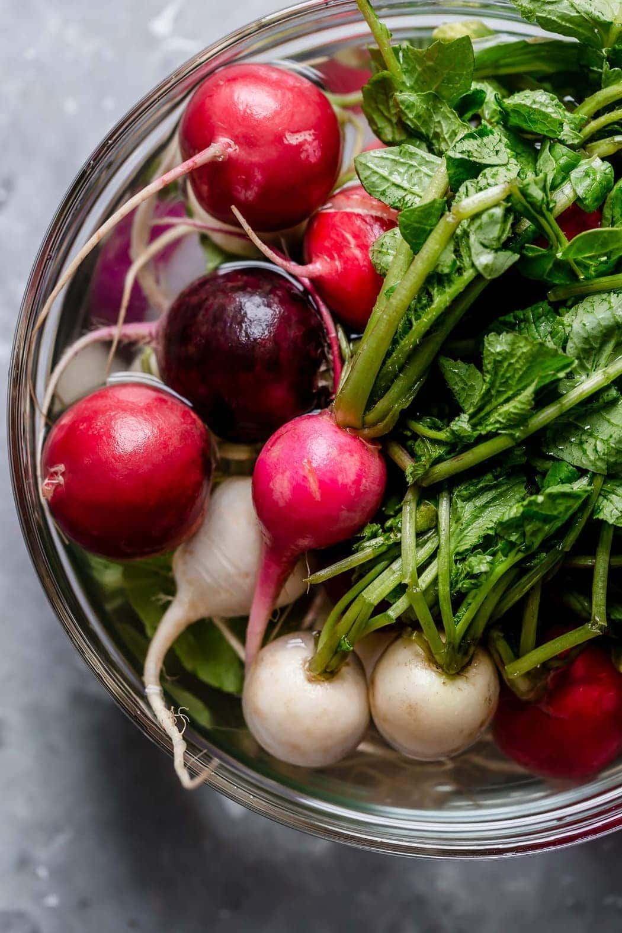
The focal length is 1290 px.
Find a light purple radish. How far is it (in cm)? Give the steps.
Location: (308, 502)
Endpoints: (246, 663), (339, 427)
Apparent size = √((339 - 246)² + (663 - 427)²) = 254 px
Physical size ≈ 5.3 cm
Distance from the camera = focal length × physical size / apparent size = 1290 × 5.3 / 254 = 26.9 cm
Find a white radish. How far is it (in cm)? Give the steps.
Location: (211, 589)
Endpoints: (177, 773), (250, 480)
Apparent size = √((250 - 177)² + (773 - 480)²) = 302 px
Physical size ≈ 7.0 cm
Distance from the camera = focal length × physical size / apparent size = 1290 × 7.0 / 302 = 29.9 cm
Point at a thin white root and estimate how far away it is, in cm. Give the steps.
Location: (128, 208)
Endpoints: (32, 329), (228, 139)
Apparent size = √((228 - 32)² + (329 - 139)²) = 273 px
Physical size ≈ 5.8 cm
Distance from the camera = focal length × physical size / apparent size = 1290 × 5.8 / 273 = 27.4 cm
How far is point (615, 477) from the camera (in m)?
0.263
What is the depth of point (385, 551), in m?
0.274
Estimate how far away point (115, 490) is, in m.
0.277
